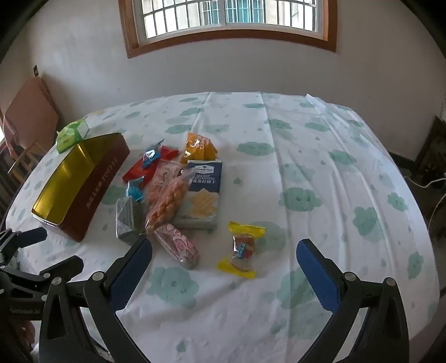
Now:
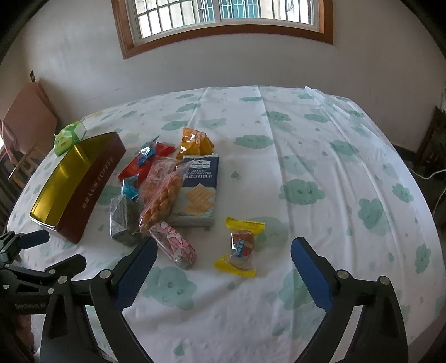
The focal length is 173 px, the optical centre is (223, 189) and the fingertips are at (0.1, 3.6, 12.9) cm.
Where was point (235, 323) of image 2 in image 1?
[234, 321]
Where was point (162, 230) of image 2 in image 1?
[168, 232]
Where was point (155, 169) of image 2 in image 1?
[160, 172]
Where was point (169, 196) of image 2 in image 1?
[175, 200]
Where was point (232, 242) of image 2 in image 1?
[234, 245]
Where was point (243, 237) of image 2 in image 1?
[244, 240]
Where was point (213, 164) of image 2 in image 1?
[216, 170]
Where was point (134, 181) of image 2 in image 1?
[139, 183]
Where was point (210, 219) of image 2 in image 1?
[214, 223]
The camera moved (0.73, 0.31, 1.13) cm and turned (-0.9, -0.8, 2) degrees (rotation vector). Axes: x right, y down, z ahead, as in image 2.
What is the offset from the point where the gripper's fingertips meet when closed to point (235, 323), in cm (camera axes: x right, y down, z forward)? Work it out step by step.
In image 1: (234, 321)
Lens distortion: too large to triangulate
Estimated depth ≈ 12.9 cm
Right of the camera ≈ 1.1 cm
Down from the camera ≈ 12.9 cm
Offset = (right, down, depth) − fingertips = (1.1, 12.9, 12.9) − (0.1, 3.6, 12.9) = (1.0, 9.3, 0.0) cm
Between the fingers? no
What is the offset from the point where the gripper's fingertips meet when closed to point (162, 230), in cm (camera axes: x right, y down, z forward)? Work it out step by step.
In image 1: (168, 232)
Lens distortion: too large to triangulate
Estimated depth ≈ 16.8 cm
Right of the camera ≈ -6.3 cm
Down from the camera ≈ 4.3 cm
Offset = (right, down, depth) − fingertips = (-6.3, 4.3, 16.8) − (0.1, 3.6, 12.9) = (-6.4, 0.7, 3.9) cm
Between the fingers? no
